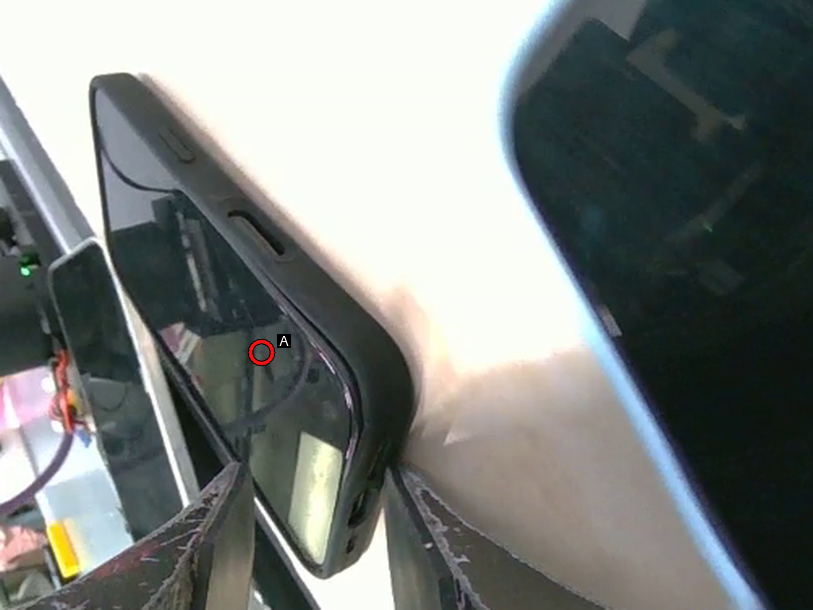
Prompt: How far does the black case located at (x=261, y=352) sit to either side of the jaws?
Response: 1.5 cm to the left

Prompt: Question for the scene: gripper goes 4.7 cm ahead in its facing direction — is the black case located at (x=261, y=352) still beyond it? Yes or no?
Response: no

